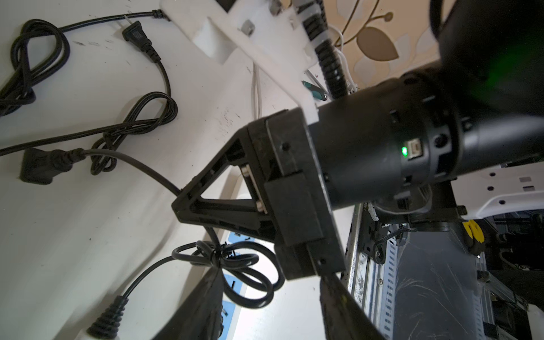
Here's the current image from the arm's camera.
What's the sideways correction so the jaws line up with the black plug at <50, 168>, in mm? 182 millimetres to the left.
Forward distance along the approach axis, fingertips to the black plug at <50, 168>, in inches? 3.1 inches.
